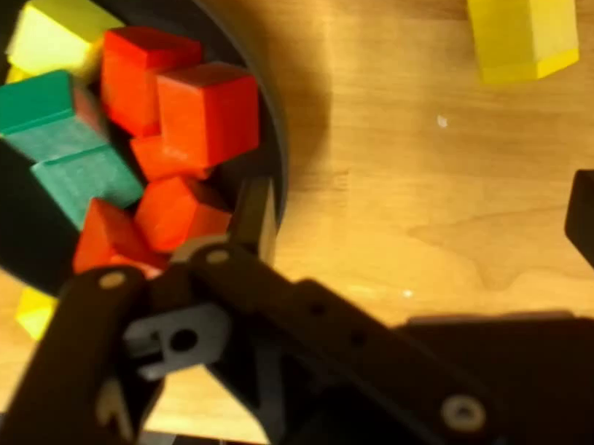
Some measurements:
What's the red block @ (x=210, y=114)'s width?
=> 43 mm
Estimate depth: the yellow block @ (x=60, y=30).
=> 229 mm
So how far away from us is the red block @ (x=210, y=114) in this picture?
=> 223 mm
